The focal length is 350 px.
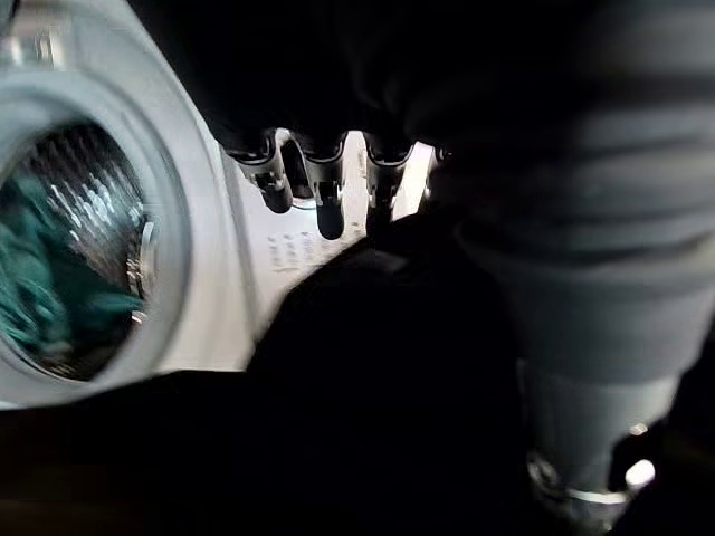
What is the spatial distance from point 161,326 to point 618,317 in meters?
0.330

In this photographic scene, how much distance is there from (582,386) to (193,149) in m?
0.317

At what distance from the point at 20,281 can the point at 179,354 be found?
0.724 ft

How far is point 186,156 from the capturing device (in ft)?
0.959

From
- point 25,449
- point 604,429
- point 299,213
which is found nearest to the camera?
point 604,429

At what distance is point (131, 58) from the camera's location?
288 millimetres

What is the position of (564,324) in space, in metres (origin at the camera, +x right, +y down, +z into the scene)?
(0.038, 0.007, 0.067)

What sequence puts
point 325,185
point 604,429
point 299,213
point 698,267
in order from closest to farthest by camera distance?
point 698,267 < point 604,429 < point 325,185 < point 299,213

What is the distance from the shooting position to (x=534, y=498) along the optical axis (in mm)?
90

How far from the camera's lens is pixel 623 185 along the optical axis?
0.166ft

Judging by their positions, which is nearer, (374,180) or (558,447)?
(558,447)

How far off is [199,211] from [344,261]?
0.208m

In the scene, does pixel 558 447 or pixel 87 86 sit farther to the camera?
pixel 87 86

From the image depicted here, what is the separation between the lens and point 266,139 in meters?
0.116

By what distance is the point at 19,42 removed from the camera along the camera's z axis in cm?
29.3

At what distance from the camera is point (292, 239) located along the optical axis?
29.0cm

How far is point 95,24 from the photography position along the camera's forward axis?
0.287 meters

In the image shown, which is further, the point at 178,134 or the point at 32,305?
the point at 32,305

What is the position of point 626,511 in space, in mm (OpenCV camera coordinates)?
(64, 55, 84)

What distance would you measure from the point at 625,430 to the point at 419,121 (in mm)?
78

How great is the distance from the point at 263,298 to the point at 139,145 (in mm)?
166

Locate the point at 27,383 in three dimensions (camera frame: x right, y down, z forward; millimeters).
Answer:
(-330, 94, 341)

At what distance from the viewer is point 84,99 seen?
0.971 ft
